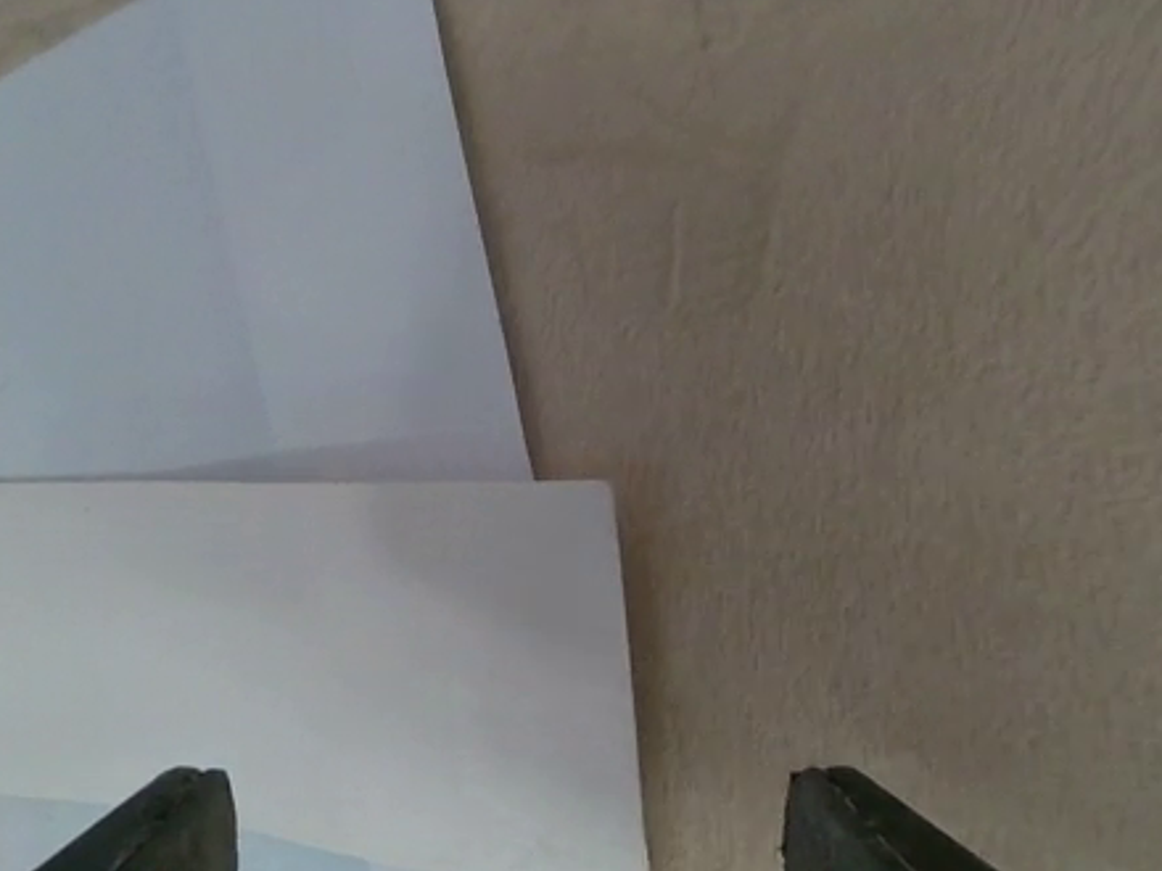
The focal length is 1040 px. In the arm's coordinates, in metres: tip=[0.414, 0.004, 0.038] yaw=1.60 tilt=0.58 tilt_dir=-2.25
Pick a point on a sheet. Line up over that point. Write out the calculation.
Sheet: at (397, 658)
Going straight down, the gripper lands at: (612, 741)
Error right in the picture: about -0.028 m
Error up in the picture: about 0.007 m
Picture right, in the arm's axes = (cos(yaw), sin(yaw)) = (cos(1.60), sin(1.60)) = (-0.029, 1.000)
Picture up, in the arm's axes = (-sin(yaw), cos(yaw)) = (-1.000, -0.029)
Move = error right * picture right + error up * picture up = -0.028 * (-0.029, 1.000) + 0.007 * (-1.000, -0.029) = (-0.006, -0.028) m
New position = tip + move = (0.414, 0.004) + (-0.006, -0.028) = (0.408, -0.024) m
Length of the move = sqrt((-0.006)^2 + (-0.028)^2) = 0.029 m
Already lined up (within 0.02 m)? 0.029 >= 0.02, so no
